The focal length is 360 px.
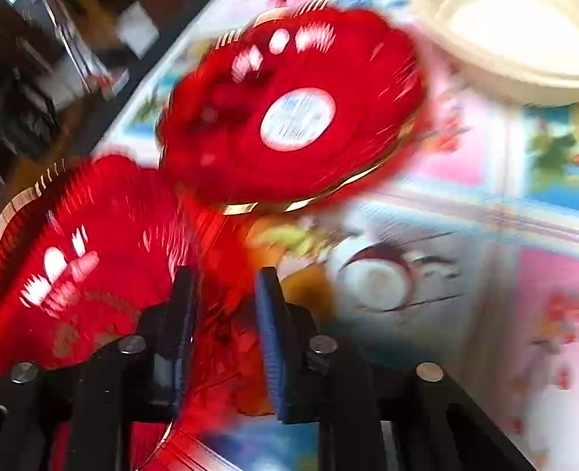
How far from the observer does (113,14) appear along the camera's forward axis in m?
1.540

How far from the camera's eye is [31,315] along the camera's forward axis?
0.195 metres

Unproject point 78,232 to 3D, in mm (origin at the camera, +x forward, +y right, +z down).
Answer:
(194, -131, 1)

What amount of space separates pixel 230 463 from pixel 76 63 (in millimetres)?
2306

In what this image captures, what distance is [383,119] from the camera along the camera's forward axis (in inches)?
6.81

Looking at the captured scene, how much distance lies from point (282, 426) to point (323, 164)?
12.7cm

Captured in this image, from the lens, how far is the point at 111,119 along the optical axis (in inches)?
11.13

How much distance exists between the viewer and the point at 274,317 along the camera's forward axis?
0.313 ft

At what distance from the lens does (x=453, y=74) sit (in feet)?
0.589

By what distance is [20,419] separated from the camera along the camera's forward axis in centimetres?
5.0

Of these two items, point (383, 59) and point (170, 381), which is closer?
point (170, 381)

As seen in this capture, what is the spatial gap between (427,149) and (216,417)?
0.160 meters

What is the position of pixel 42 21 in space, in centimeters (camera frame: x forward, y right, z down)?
(263.9, -261.0, -231.5)

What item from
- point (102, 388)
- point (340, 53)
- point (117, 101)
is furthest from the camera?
point (117, 101)

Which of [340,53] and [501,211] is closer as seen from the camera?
[501,211]

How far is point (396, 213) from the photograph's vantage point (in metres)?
0.159

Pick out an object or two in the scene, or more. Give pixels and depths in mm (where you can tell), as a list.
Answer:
- lettered plate (90, 267): 196 mm
- table (574, 336)

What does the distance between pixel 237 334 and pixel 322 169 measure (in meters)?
0.090
